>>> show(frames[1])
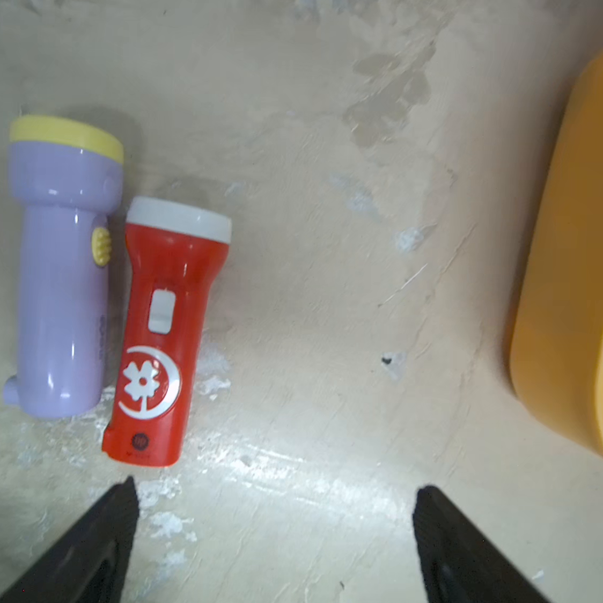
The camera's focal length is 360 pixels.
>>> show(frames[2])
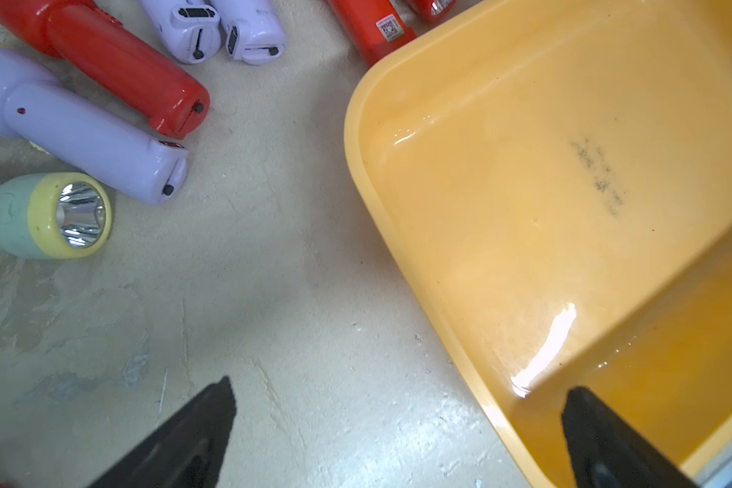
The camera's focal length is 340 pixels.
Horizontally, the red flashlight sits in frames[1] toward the left.
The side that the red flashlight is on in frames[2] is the left.
